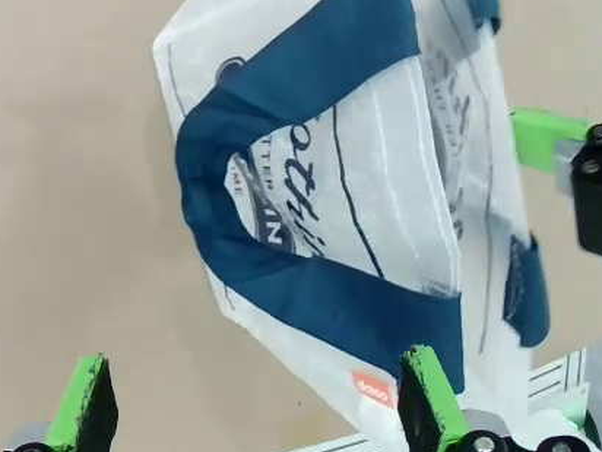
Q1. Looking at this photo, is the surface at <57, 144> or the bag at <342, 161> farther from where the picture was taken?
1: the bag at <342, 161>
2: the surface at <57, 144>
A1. 2

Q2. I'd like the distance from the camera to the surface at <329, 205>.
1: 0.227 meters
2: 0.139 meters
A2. 1

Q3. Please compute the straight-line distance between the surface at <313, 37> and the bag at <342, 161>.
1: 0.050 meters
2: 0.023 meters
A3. 1

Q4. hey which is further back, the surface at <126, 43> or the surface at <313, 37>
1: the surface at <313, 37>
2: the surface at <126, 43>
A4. 2

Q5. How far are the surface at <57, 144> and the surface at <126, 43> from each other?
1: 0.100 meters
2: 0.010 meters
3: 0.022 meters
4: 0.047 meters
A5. 1

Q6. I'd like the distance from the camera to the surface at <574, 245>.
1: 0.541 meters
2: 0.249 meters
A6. 1

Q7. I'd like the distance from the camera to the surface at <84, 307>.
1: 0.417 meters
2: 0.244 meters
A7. 1

